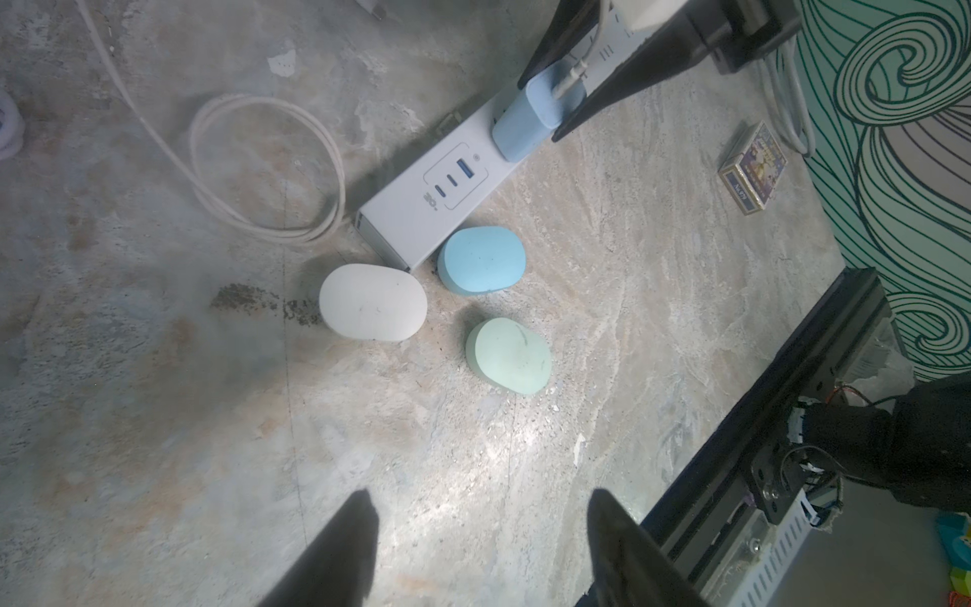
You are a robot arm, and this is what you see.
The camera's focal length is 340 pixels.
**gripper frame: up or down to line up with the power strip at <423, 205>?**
up

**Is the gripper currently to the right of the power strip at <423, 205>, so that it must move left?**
yes

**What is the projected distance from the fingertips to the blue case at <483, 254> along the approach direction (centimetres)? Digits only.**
14.9

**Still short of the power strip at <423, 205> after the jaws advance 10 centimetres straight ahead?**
yes

